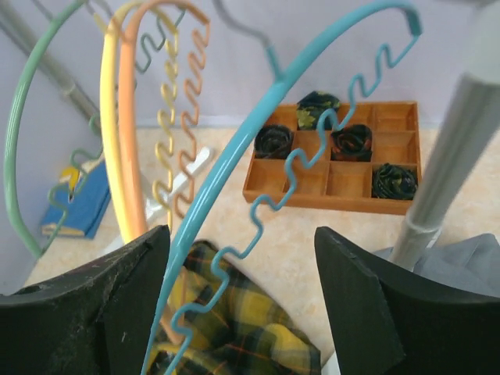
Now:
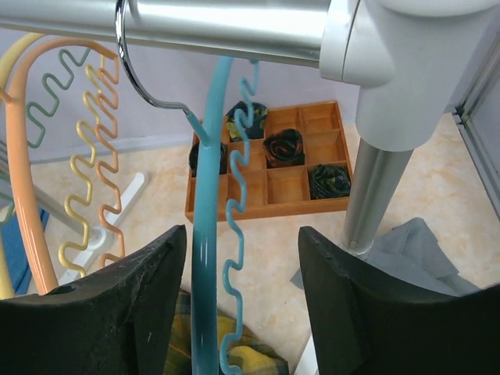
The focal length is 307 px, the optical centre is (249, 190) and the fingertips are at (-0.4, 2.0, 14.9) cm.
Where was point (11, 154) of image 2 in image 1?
[122, 94]
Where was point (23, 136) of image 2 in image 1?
[131, 78]
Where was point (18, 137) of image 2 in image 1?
[128, 79]
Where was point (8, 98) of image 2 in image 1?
[124, 38]
